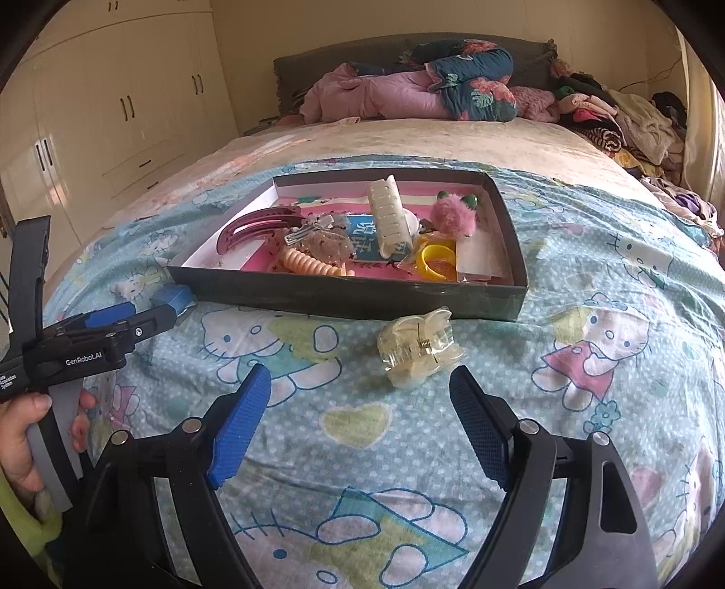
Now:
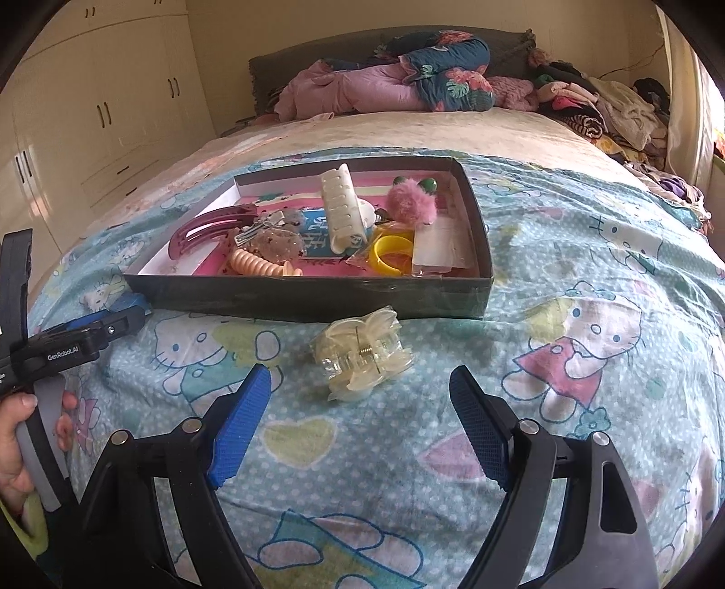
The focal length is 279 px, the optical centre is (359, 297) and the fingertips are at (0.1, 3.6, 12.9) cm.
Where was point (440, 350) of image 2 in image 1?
[481, 346]
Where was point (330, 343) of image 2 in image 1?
[393, 337]
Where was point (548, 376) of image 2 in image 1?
[569, 372]
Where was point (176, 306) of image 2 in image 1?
[224, 299]
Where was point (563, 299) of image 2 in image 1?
[582, 307]
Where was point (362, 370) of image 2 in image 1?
[420, 361]
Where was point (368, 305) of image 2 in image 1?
[419, 306]
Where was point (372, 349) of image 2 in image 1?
[430, 343]
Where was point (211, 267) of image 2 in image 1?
[260, 264]
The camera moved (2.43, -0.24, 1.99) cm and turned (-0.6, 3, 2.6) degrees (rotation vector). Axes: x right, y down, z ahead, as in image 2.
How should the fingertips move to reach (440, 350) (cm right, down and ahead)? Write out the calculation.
Same point in image 1: (481, 346)
Lens distortion: too large to triangulate
Estimated depth ~ 13.9 cm
Right of the camera ~ 4.2 cm
Down from the camera ~ 2.7 cm
Offset = (right, down, depth) - fingertips = (4.2, 2.7, 13.9) - (0.1, 3.6, 12.9) = (4.1, -0.9, 1.0) cm
Between the fingers? maybe
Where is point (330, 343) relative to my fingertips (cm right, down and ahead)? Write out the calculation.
Same point in image 1: (393, 337)
Lens distortion: small
Corrected for the turn = (393, 337) rotated by (0.6, -3, -2.6) degrees = (380, 333)
Parallax in x = 380 - 330 = 50 px
Pixels from centre = 380 - 359 = 21 px
Depth = (focal length * move right - pixels from centre * move ahead) / parallax = (279 * 2.43 - 21 * 1.99) / 50 = (677.97 - 41.79) / 50 = 636.18 / 50 = 12.7 cm
Right of the camera = (x - centre x) * depth / focal length = (330 - 359) * 12.7 / 279 = -1.3 cm
Down from the camera = (y - centre y) * depth / focal length = (343 - 297) * 12.7 / 279 = 2.1 cm
Offset = (right, down, depth) - fingertips = (-1.3, 2.1, 12.7) - (0.1, 3.6, 12.9) = (-1.4, -1.5, -0.2) cm
Between the fingers? maybe
